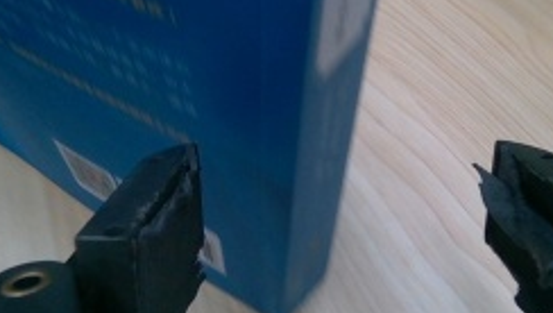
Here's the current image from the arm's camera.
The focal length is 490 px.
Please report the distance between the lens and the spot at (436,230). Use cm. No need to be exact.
20 centimetres

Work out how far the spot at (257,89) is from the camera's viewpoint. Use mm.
114 millimetres

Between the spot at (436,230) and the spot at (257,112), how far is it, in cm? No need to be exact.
12 centimetres

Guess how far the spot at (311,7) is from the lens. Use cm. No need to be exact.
9 centimetres

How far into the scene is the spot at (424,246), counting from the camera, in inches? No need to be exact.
8 inches

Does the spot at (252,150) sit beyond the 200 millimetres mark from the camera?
No

